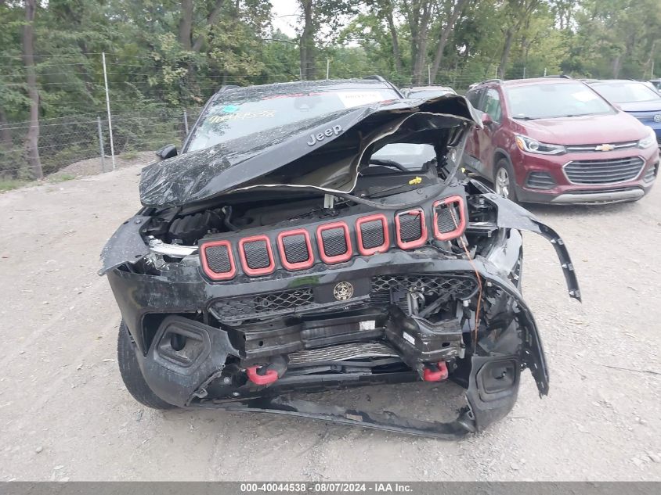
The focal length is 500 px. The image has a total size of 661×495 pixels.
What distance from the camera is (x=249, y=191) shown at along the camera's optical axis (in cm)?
234

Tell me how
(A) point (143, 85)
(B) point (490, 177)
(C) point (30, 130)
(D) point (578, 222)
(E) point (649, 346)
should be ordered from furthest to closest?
(A) point (143, 85) > (C) point (30, 130) > (B) point (490, 177) > (D) point (578, 222) > (E) point (649, 346)

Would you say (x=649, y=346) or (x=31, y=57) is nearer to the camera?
(x=649, y=346)

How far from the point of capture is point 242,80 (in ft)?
65.4

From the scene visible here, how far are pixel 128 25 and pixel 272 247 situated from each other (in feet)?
60.6

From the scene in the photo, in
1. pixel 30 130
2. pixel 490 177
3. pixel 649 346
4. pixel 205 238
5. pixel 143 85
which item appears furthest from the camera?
pixel 143 85

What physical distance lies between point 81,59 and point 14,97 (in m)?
2.68

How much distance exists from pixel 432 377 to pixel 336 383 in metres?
0.50

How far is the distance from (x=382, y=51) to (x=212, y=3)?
42.1 feet

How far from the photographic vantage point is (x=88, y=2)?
15315mm

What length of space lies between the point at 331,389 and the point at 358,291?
0.67m

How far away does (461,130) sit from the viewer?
8.88 ft

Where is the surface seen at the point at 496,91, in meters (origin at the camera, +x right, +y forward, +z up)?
(2.66, 8.03, 2.50)

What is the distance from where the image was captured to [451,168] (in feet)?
9.60

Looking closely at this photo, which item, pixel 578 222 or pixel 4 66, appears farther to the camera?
pixel 4 66

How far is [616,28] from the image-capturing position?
43208 mm

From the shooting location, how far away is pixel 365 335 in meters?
2.58

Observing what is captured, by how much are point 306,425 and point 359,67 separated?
24758 mm

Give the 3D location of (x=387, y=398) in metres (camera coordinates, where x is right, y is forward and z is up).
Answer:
(0.34, 3.05, -0.92)

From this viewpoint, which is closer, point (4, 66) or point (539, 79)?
point (539, 79)

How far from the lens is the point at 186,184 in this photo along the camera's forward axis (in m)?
2.41

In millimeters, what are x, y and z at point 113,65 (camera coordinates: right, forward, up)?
(-6545, 15190, 5514)

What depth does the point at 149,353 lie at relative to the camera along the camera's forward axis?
8.14 feet
